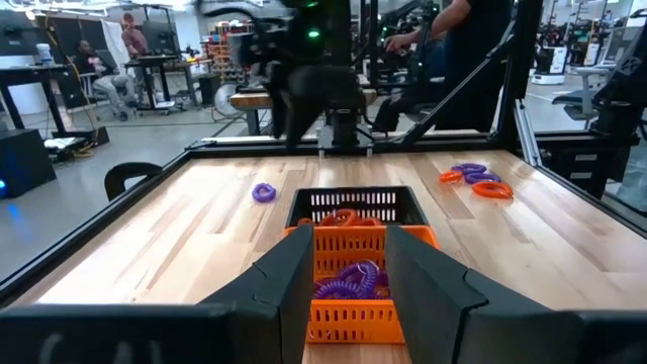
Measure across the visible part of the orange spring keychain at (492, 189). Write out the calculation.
Real size ≈ 6.0 cm
Edge pixels: (473, 189), (511, 189)
Apparent size = 511 - 473 = 38 px
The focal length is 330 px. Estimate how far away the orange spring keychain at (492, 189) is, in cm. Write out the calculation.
Depth = focal length * real size / apparent size = 330 * 6.0 / 38 = 52.1 cm
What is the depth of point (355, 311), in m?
0.264
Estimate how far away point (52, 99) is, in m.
3.557
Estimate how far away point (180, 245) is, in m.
0.437
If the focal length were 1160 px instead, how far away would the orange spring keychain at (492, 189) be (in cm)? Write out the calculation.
Depth = focal length * real size / apparent size = 1160 * 6.0 / 38 = 183.2 cm
